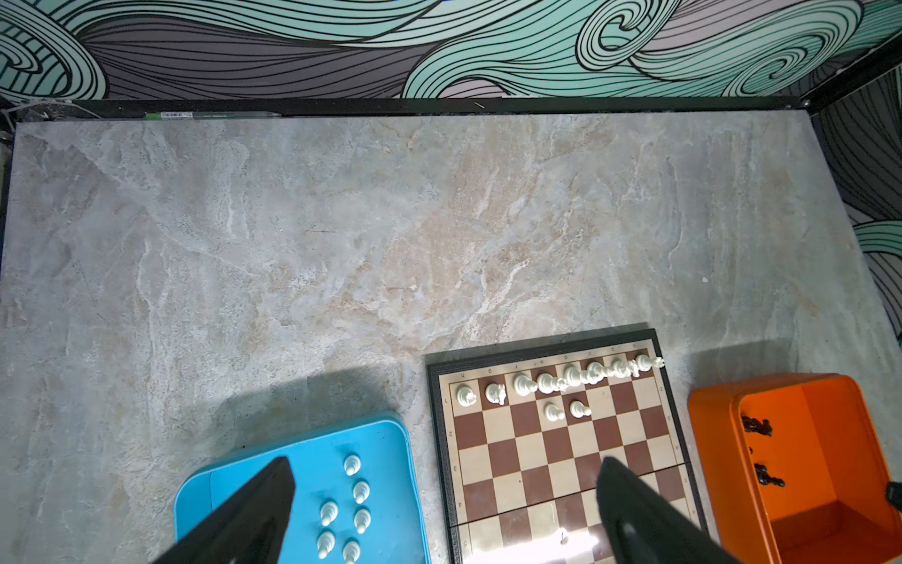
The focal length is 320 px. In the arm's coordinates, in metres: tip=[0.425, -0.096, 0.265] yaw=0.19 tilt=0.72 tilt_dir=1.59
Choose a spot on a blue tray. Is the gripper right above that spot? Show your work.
Blue tray: pixel (377, 439)
Where the gripper would land: (404, 402)
Gap right in the picture ≈ -0.028 m
Gap up in the picture ≈ -0.033 m
Picture right, in the arm's axes = (cos(yaw), sin(yaw)) = (cos(0.19), sin(0.19)) = (0.982, 0.189)
Picture up, in the arm's axes = (-sin(yaw), cos(yaw)) = (-0.189, 0.982)
Move = gap right × picture right + gap up × picture up = -0.028 × (0.982, 0.189) + (-0.033) × (-0.189, 0.982) = (-0.021, -0.038) m
Target = tip + move = (0.425, -0.096) + (-0.021, -0.038) = (0.404, -0.134) m
Length of the move = √((-0.021)² + (-0.038)²) = 0.043 m
Lined up (within 0.02 m)? 0.043 ≥ 0.02, so no
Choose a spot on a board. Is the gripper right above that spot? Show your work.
Board: pixel (518, 463)
Where the gripper would land: (404, 402)
Gap right in the picture ≈ 0.118 m
Gap up in the picture ≈ -0.057 m
Picture right, in the arm's axes = (cos(yaw), sin(yaw)) = (cos(0.19), sin(0.19)) = (0.982, 0.189)
Picture up, in the arm's axes = (-sin(yaw), cos(yaw)) = (-0.189, 0.982)
Move = gap right × picture right + gap up × picture up = 0.118 × (0.982, 0.189) + (-0.057) × (-0.189, 0.982) = (0.127, -0.034) m
Target = tip + move = (0.425, -0.096) + (0.127, -0.034) = (0.552, -0.130) m
Length of the move = √(0.127² + (-0.034)²) = 0.131 m
Lined up (within 0.02 m)? 0.131 ≥ 0.02, so no
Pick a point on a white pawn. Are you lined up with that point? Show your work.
White pawn: pixel (327, 539)
Where the gripper would land: (404, 402)
Gap right in the picture ≈ -0.070 m
Gap up in the picture ≈ -0.112 m
Picture right, in the arm's axes = (cos(yaw), sin(yaw)) = (cos(0.19), sin(0.19)) = (0.982, 0.189)
Picture up, in the arm's axes = (-sin(yaw), cos(yaw)) = (-0.189, 0.982)
Move = gap right × picture right + gap up × picture up = -0.070 × (0.982, 0.189) + (-0.112) × (-0.189, 0.982) = (-0.048, -0.123) m
Target = tip + move = (0.425, -0.096) + (-0.048, -0.123) = (0.377, -0.219) m
Length of the move = √((-0.048)² + (-0.123)²) = 0.132 m
Lined up (within 0.02 m)? 0.132 ≥ 0.02, so no
